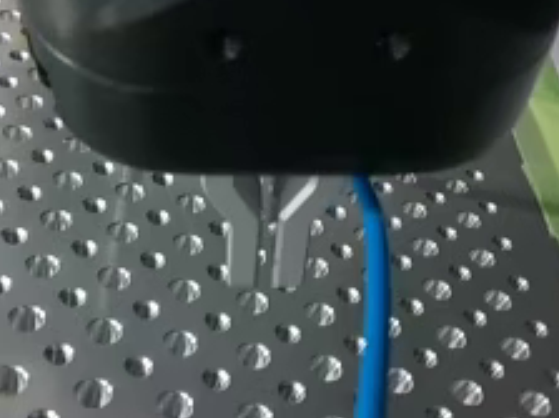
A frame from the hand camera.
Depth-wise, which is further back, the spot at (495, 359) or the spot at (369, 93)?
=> spot at (495, 359)
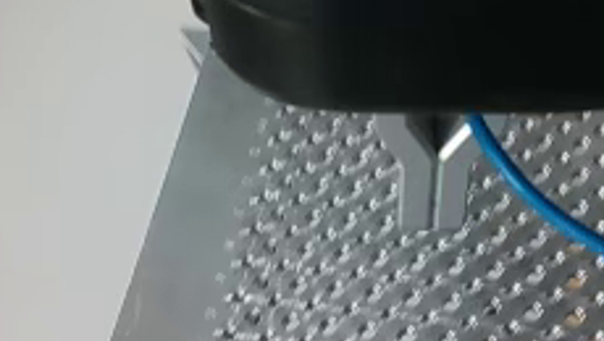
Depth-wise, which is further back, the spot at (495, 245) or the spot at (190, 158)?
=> spot at (190, 158)
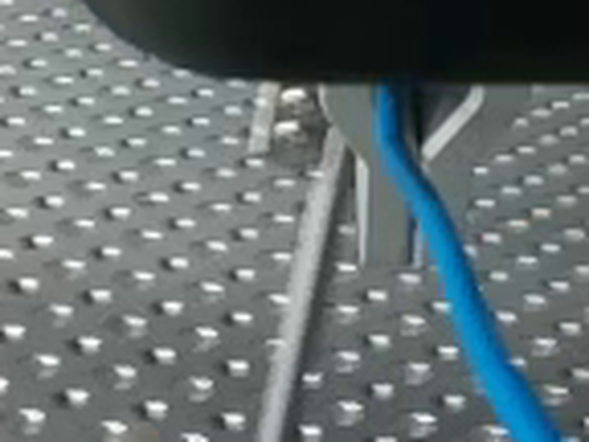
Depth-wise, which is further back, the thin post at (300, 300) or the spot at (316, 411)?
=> spot at (316, 411)
